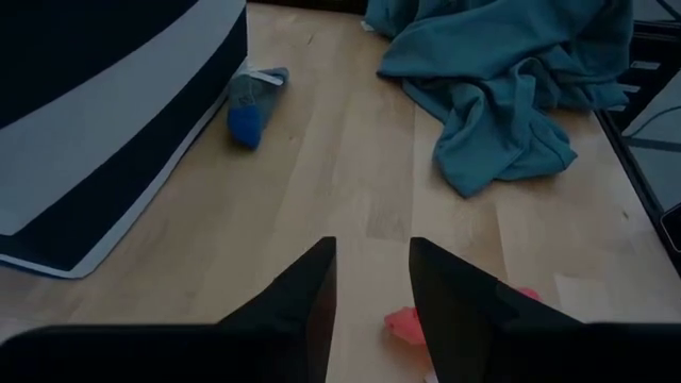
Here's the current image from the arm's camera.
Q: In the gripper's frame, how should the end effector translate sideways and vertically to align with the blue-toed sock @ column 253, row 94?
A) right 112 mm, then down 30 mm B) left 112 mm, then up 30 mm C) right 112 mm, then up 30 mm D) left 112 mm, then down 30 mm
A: B
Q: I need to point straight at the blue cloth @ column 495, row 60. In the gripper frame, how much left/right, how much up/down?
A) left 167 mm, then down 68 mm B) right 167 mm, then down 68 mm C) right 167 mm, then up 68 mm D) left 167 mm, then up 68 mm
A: C
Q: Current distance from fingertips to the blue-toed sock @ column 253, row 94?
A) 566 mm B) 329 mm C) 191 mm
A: B
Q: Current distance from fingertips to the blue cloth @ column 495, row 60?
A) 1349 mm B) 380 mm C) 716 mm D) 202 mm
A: B
